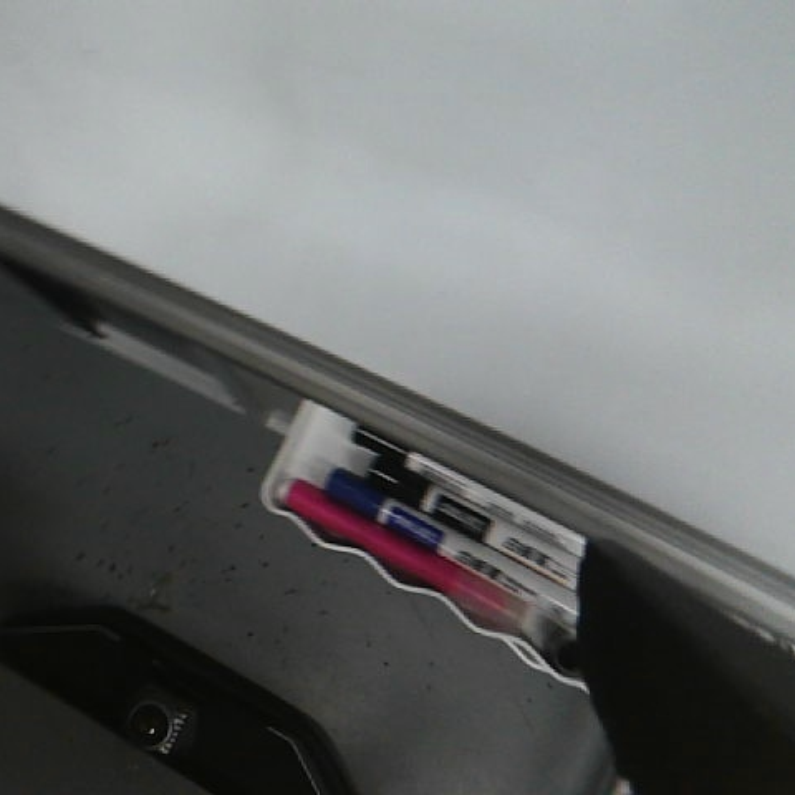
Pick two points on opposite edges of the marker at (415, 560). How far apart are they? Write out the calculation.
True span ≈ 12.9 cm
Opposite edges: (286, 486), (523, 623)
Apparent span = sqrt((523 - 286)^2 + (623 - 486)^2) = 274 px
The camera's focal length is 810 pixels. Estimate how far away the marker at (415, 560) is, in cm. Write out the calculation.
Distance = focal length * true span / apparent span = 810 * 12.9 / 274 = 38.1 cm
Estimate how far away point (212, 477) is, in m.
1.11
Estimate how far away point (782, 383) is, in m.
0.20
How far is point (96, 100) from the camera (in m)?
0.26
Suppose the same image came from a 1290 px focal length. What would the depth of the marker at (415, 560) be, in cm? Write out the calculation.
Distance = focal length * true span / apparent span = 1290 * 12.9 / 274 = 60.7 cm
